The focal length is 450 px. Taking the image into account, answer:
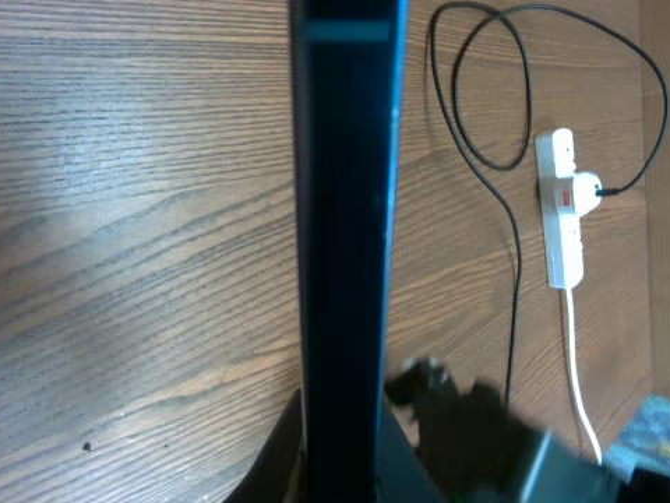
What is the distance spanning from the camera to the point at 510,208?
537mm

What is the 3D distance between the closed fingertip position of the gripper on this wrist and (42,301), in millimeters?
219

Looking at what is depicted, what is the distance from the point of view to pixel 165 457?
29.0cm

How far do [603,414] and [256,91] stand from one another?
768 millimetres

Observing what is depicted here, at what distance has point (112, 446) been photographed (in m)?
0.270

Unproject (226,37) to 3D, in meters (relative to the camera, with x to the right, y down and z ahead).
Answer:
(-0.073, -0.144, 0.306)

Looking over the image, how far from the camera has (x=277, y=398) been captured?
13.46 inches

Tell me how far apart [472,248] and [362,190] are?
0.465m

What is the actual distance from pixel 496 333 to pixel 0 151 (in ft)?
1.601

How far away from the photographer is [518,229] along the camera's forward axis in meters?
0.551

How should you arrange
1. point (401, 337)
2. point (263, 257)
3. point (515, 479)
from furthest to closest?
point (401, 337) > point (263, 257) > point (515, 479)

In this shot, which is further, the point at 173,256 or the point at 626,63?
the point at 626,63

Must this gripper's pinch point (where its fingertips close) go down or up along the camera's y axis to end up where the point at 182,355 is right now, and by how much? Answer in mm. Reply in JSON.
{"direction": "down", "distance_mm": 33}

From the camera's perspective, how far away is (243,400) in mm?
324

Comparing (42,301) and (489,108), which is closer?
(42,301)

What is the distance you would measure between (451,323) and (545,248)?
0.704ft

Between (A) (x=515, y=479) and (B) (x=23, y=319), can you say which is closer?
(A) (x=515, y=479)

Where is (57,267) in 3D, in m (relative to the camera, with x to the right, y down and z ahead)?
(-0.151, 0.009, 0.250)

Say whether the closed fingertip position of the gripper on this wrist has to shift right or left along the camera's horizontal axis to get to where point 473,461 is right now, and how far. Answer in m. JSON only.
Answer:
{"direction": "right", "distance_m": 0.064}

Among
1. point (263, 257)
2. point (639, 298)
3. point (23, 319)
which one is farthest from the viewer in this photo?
point (639, 298)

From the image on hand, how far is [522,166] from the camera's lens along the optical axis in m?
0.552

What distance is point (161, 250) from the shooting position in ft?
0.933

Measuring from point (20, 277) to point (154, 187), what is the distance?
0.282 ft

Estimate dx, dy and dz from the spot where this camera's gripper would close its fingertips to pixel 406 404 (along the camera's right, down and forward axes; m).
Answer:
(0.052, 0.078, 0.235)

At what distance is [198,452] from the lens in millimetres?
304

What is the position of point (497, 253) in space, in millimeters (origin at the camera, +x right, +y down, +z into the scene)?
(189, 2, 524)

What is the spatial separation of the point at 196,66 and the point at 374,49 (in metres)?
0.284
